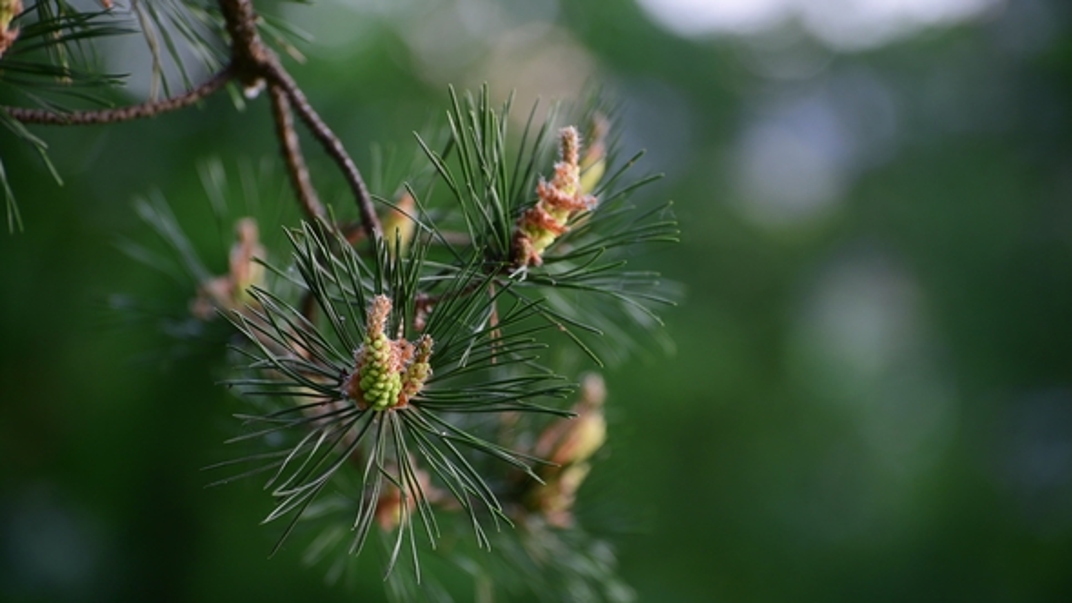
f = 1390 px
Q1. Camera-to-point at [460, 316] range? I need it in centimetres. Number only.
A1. 32.6

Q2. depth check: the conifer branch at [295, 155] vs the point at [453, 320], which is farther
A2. conifer branch at [295, 155]

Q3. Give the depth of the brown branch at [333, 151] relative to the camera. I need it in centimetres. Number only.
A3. 36.0

